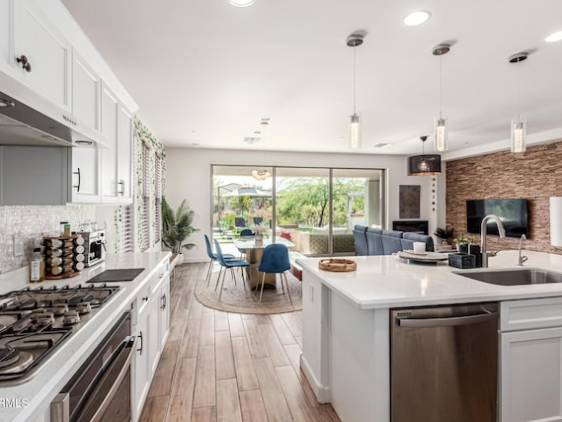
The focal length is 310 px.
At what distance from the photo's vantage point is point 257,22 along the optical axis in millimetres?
2231

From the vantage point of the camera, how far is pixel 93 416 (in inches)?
40.4

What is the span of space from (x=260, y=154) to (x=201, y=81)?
4.40 meters

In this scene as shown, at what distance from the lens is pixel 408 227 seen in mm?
8735

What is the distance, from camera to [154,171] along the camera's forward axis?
232 inches

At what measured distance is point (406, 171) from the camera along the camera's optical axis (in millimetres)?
8726

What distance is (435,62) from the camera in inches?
116

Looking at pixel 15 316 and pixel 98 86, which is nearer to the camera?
pixel 15 316

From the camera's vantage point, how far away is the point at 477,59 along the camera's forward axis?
9.54ft

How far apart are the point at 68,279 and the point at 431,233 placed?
29.4ft

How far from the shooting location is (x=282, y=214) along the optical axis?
7.90 metres

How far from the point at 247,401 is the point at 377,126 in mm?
4771

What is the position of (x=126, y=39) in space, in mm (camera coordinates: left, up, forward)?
(1238, 1380, 2437)

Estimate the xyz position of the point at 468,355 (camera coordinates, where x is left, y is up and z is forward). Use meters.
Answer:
(-0.99, -0.76, 1.64)

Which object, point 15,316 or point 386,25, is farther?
point 386,25

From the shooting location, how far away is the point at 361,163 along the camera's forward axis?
8463 mm

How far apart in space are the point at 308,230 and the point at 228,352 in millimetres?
5466

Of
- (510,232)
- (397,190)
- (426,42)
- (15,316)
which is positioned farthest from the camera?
(397,190)

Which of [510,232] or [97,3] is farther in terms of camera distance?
[510,232]

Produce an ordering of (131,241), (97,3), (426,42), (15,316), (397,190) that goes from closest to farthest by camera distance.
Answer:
(15,316)
(97,3)
(426,42)
(131,241)
(397,190)

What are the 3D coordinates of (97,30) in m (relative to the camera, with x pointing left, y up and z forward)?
(1.40, 1.37, 2.30)

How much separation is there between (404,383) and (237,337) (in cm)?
200

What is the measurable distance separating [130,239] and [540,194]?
7.72 meters
